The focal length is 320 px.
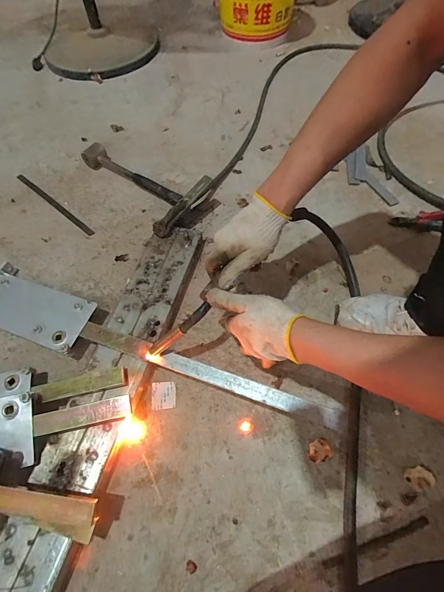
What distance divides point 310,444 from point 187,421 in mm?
195

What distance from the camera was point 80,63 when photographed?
979 millimetres

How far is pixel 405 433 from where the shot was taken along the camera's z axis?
491 mm

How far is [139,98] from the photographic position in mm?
952

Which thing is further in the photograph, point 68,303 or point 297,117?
point 297,117

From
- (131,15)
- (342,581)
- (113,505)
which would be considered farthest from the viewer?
(131,15)

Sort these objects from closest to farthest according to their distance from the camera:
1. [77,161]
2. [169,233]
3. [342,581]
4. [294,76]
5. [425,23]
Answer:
[425,23] < [342,581] < [169,233] < [77,161] < [294,76]

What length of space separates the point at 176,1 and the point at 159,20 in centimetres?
20.6

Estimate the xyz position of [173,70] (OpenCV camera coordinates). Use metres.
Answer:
(-0.158, -0.722, 1.022)

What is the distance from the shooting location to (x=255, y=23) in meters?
1.019

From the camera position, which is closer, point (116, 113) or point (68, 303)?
point (68, 303)

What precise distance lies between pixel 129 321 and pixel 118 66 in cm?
90.9

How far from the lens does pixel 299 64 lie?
3.450 ft

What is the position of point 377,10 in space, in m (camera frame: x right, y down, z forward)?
(0.538, -0.992, 1.135)

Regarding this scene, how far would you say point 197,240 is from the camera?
0.647 meters

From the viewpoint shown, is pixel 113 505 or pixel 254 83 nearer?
pixel 113 505

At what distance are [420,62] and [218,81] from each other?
80.3cm

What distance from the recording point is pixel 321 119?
408 millimetres

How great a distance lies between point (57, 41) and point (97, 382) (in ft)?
3.709

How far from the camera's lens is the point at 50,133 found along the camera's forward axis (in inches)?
34.16

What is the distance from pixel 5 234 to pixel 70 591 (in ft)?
2.191

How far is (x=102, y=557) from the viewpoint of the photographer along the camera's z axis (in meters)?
0.419

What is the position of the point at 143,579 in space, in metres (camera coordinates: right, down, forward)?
(-0.104, 0.376, 0.410)
